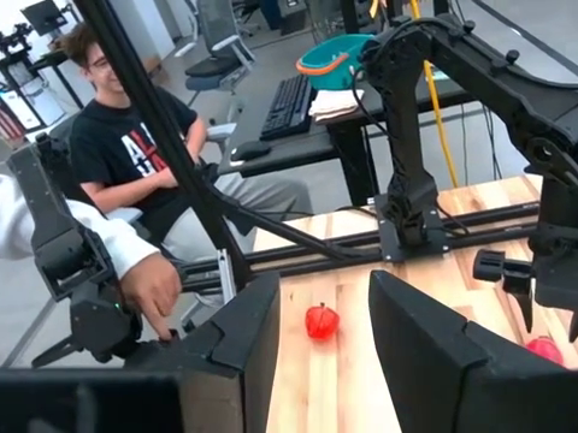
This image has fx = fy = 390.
**Question:** Need depth of the spot at pixel (153, 40) from the camera.
**Answer:** Estimated at 440.4 cm.

**Question:** Find the distance between the spot at pixel (435, 105) and the camera.
**Answer:** It's roughly 96.5 cm from the lens.

**Question:** Say how much deeper the spot at pixel (23, 279) sits than the spot at pixel (267, 282).
**Answer:** 271.3 cm more distance.

**Question:** Is the spot at pixel (456, 359) in excess of 9.3 cm from the lens? Return a boolean.
**Answer:** False

